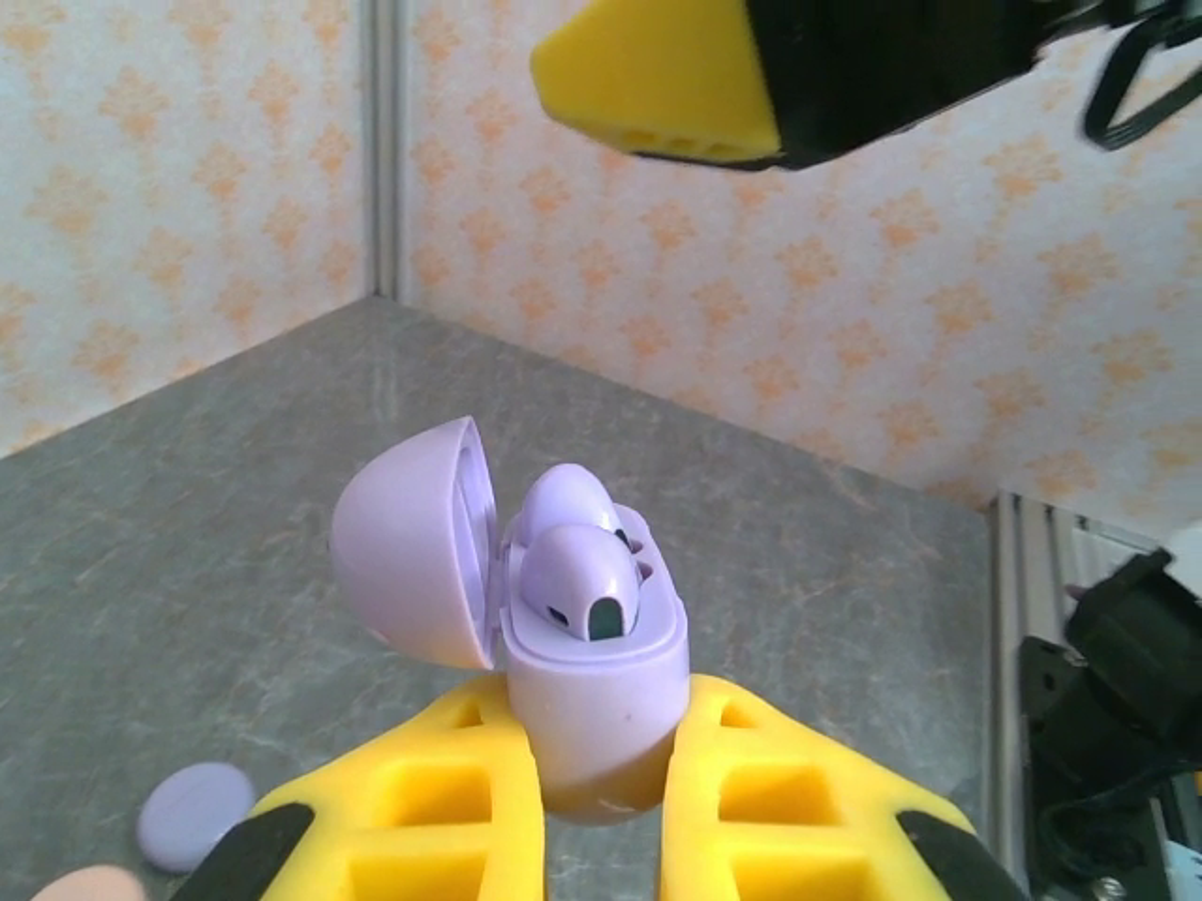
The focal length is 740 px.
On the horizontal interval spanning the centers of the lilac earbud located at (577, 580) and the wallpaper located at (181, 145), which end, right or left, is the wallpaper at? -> left
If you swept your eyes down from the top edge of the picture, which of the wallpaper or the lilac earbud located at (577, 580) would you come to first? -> the wallpaper
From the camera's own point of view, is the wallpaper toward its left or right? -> left
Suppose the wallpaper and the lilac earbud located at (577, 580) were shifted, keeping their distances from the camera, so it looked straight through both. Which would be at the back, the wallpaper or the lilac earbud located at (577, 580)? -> the wallpaper
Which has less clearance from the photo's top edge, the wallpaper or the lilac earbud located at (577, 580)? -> the wallpaper
